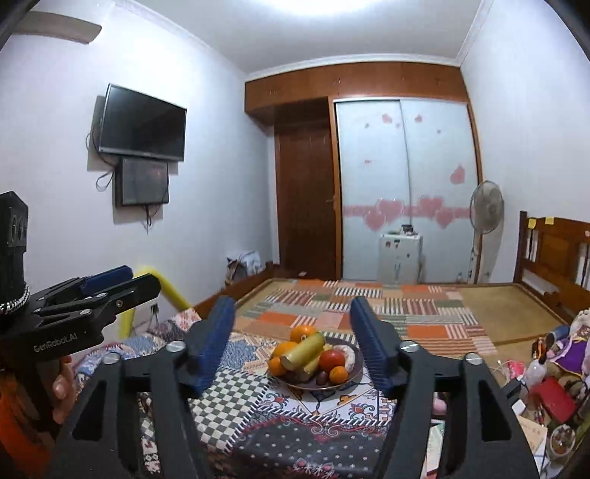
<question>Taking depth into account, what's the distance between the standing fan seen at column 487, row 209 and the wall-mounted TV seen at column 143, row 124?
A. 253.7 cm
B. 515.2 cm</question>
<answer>A</answer>
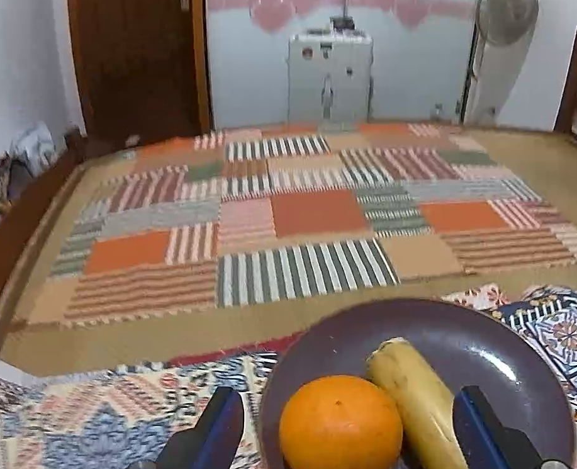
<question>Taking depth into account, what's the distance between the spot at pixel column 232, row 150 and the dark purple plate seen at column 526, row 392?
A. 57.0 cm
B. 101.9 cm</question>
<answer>B</answer>
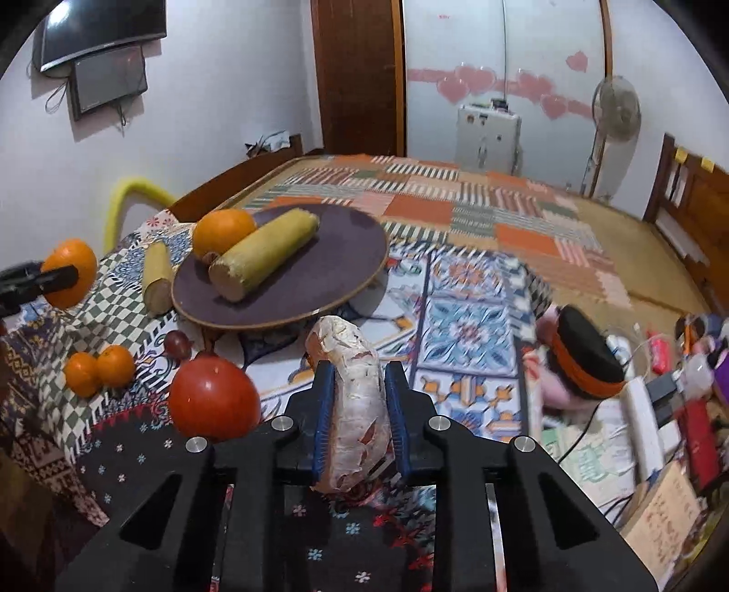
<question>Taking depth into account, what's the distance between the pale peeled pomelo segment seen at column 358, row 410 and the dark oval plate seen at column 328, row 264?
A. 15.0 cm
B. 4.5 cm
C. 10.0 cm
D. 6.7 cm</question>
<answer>A</answer>
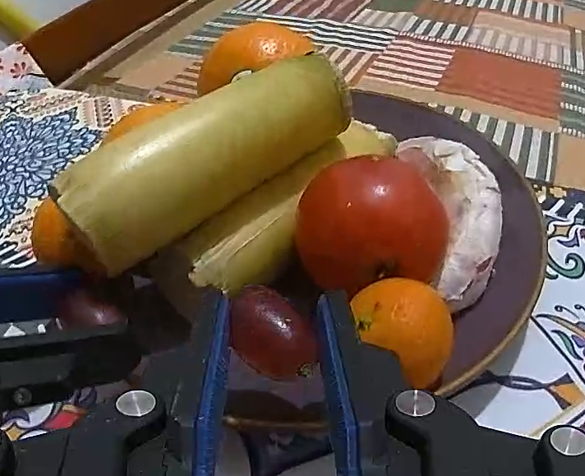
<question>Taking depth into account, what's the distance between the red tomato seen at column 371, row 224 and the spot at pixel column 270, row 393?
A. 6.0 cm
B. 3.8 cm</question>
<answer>A</answer>
